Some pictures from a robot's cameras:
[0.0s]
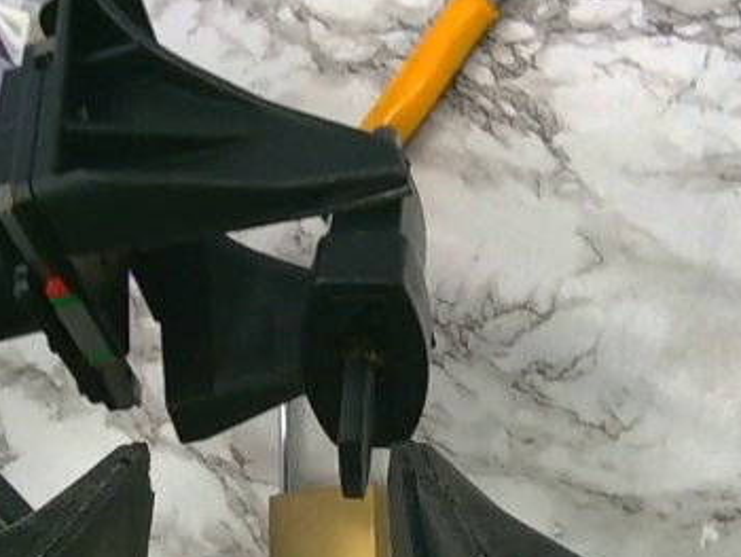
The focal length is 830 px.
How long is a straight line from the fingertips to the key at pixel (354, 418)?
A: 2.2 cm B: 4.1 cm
B
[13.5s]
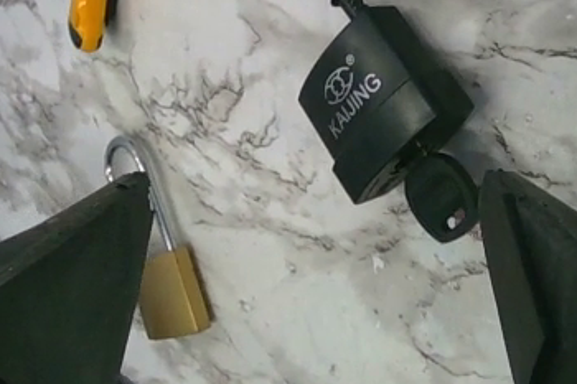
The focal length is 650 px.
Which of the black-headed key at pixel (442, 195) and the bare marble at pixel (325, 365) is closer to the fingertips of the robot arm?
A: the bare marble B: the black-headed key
B
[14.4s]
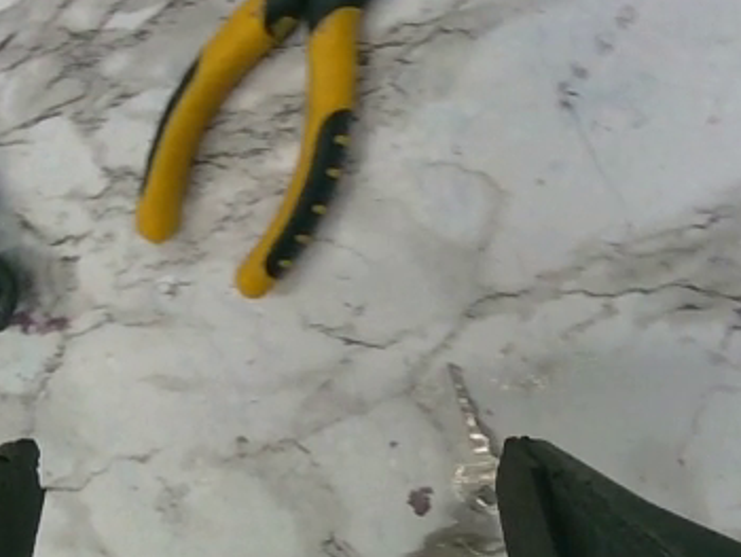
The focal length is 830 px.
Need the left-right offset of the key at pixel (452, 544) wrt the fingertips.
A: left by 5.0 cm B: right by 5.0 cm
B
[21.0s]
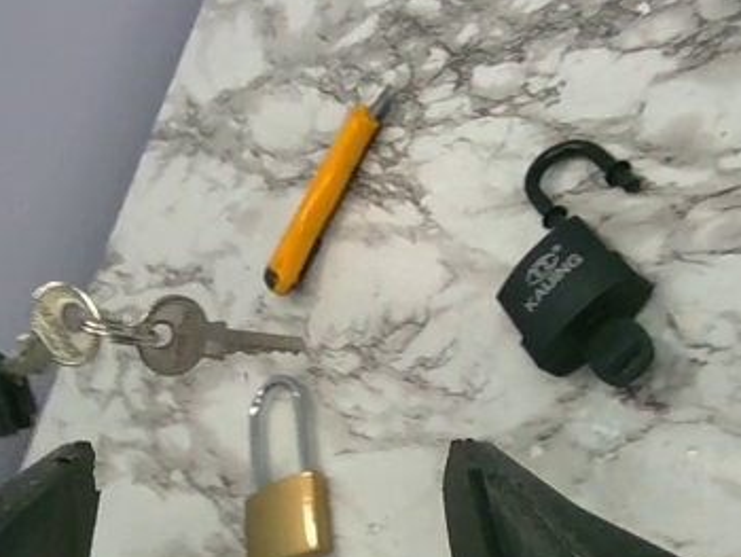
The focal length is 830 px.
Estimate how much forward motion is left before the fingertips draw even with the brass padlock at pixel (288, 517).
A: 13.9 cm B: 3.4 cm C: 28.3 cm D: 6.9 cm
A
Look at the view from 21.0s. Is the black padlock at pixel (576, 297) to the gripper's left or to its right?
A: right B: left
A
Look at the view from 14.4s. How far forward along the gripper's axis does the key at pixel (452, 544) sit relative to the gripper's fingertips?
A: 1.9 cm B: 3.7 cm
B
